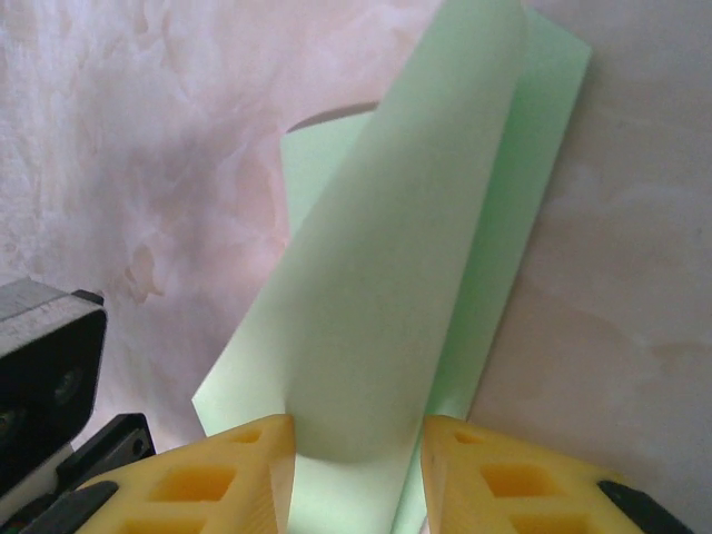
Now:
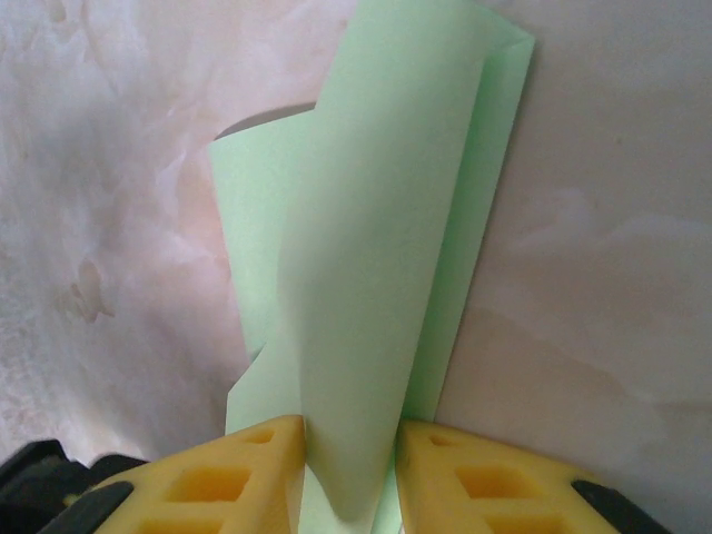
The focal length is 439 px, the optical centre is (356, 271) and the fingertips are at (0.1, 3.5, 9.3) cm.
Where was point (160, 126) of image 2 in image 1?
[225, 122]
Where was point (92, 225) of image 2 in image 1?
[151, 212]
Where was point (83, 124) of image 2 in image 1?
[153, 122]
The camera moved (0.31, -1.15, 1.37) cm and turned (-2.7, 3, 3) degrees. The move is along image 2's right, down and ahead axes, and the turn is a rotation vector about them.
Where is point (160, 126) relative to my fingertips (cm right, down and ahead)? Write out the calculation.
Match in image 1: (225, 122)
Lens distortion: small
Corrected for the turn = (225, 122) rotated by (2.7, -3, -3) degrees = (189, 104)
Shift in x = 189 - 160 = 29 px
Pixels from centre = 189 - 356 = -167 px
Depth = (focal length * move right - pixels from centre * move ahead) / shift = (439 * 0.31 - (-167) * 1.37) / 29 = (136.09 - (-228.79)) / 29 = 364.88 / 29 = 12.6 cm
Right of the camera = (x - centre x) * depth / focal length = (160 - 356) * 12.6 / 439 = -5.6 cm
Down from the camera = (y - centre y) * depth / focal length = (126 - 271) * 12.6 / 439 = -4.2 cm
Offset = (right, down, depth) - fingertips = (-5.6, -4.2, 12.6) - (0.1, 3.5, 9.3) = (-5.7, -7.7, 3.3) cm
Would closing now pinch that exact spot? no
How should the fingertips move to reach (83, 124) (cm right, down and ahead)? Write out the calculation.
Match in image 1: (153, 122)
Lens distortion: small
Corrected for the turn = (153, 122) rotated by (2.7, -3, -3) degrees = (112, 106)
Shift in x = 112 - 83 = 29 px
Pixels from centre = 112 - 356 = -244 px
Depth = (focal length * move right - pixels from centre * move ahead) / shift = (439 * 0.31 - (-244) * 1.37) / 29 = (136.09 - (-334.28)) / 29 = 470.37 / 29 = 16.2 cm
Right of the camera = (x - centre x) * depth / focal length = (83 - 356) * 16.2 / 439 = -10.1 cm
Down from the camera = (y - centre y) * depth / focal length = (124 - 271) * 16.2 / 439 = -5.4 cm
Offset = (right, down, depth) - fingertips = (-10.1, -5.4, 16.2) - (0.1, 3.5, 9.3) = (-10.2, -8.9, 6.9) cm
Would closing now pinch that exact spot? no
